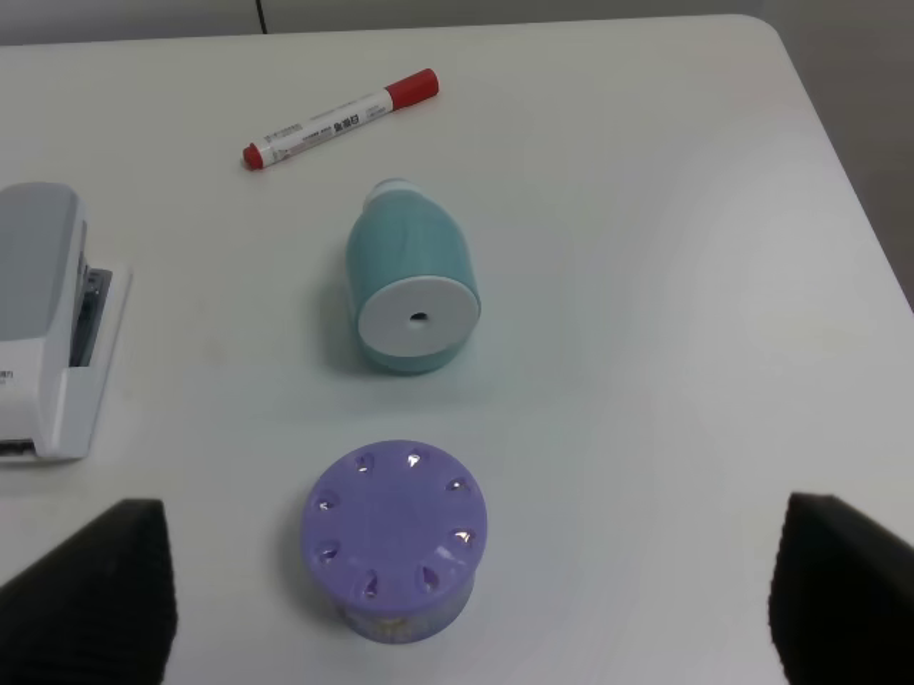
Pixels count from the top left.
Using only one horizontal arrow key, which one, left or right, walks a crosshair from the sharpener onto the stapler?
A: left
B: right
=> A
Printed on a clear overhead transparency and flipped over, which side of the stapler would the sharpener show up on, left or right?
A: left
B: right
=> A
